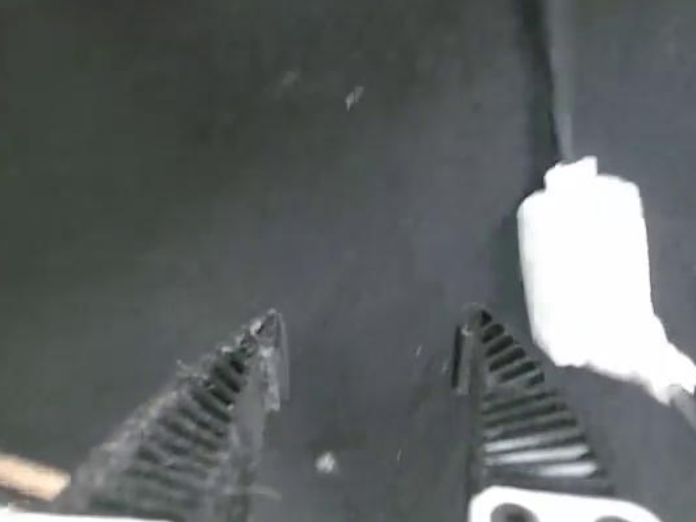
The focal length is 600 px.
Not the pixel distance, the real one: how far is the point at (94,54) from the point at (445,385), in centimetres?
14.4 cm
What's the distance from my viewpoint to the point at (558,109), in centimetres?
17.8 cm
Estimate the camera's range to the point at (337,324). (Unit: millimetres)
186 mm
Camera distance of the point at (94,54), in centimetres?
15.0 cm
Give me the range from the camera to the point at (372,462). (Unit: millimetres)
204 mm
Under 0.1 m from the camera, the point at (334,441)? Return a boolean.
false
